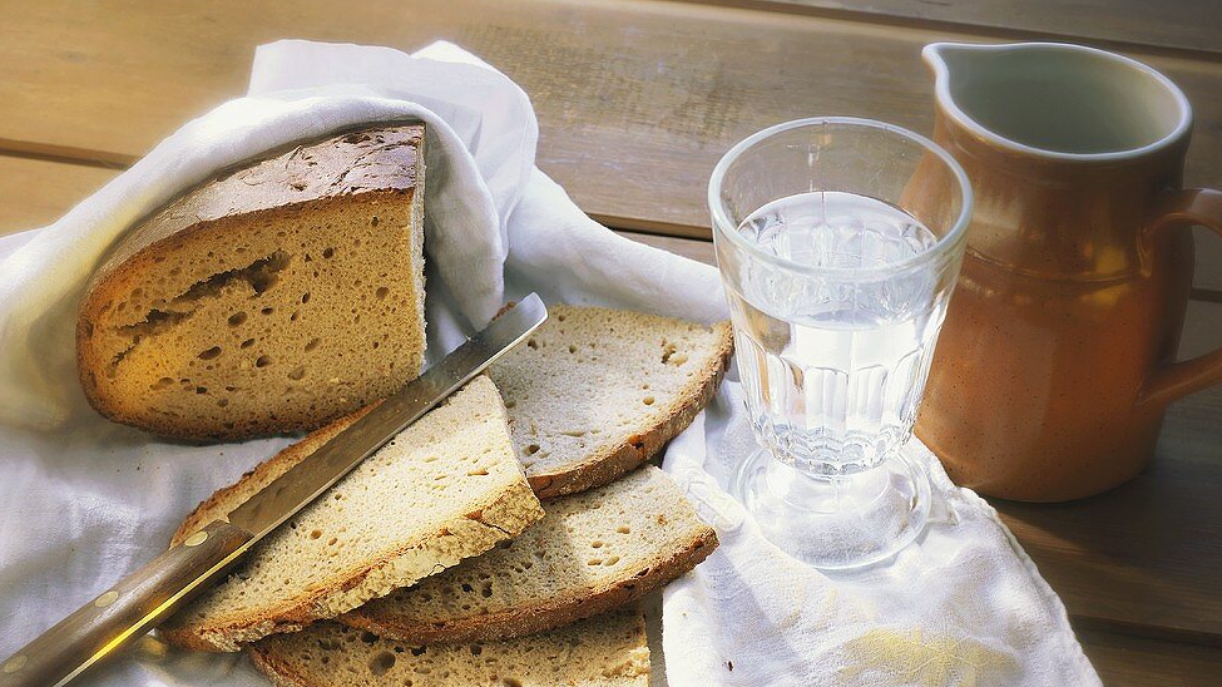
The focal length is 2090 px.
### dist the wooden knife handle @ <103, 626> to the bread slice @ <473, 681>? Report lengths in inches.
Approximately 4.5 inches

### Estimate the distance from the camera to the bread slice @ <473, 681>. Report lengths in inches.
Approximately 25.3 inches

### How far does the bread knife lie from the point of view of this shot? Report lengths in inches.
Approximately 26.2 inches

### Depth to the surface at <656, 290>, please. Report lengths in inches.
Approximately 29.9 inches

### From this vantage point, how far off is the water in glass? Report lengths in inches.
Approximately 24.7 inches

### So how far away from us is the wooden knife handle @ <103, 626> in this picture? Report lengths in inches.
Approximately 25.0 inches

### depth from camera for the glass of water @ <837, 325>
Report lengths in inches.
Approximately 24.7 inches

